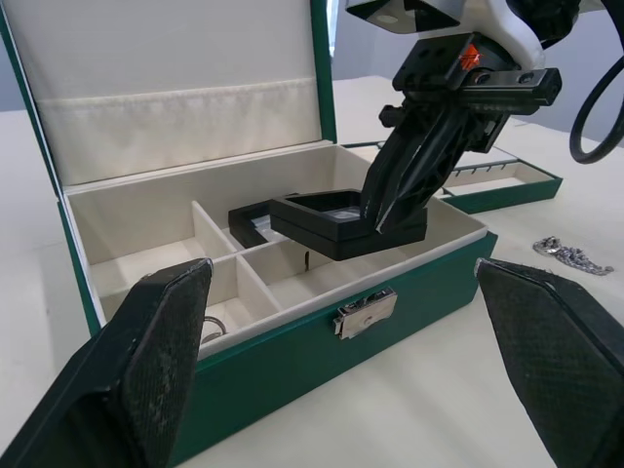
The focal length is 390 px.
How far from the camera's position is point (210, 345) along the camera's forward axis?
14.9 cm

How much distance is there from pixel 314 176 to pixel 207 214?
107 mm

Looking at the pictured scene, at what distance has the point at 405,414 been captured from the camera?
0.640 feet

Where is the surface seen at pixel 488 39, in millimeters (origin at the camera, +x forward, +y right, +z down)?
(176, 83, -90)

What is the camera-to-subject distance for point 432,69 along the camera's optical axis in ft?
0.587

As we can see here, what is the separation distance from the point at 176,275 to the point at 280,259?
179 millimetres

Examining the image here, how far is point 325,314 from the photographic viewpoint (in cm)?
17.4

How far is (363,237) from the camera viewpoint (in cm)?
19.4

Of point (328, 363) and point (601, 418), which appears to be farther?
point (328, 363)

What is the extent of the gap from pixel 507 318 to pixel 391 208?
0.338 feet

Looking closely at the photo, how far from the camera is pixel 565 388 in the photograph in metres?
0.068

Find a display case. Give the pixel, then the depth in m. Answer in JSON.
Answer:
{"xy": [341, 221], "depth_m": 0.186}

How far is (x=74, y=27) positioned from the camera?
24.6 cm

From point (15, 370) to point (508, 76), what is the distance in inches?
11.16

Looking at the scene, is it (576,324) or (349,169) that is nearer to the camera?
(576,324)

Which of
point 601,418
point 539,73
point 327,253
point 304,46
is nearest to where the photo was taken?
point 601,418

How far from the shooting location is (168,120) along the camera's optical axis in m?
0.286

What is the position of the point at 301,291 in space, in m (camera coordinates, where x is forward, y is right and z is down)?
(0.261, -0.005, 0.038)
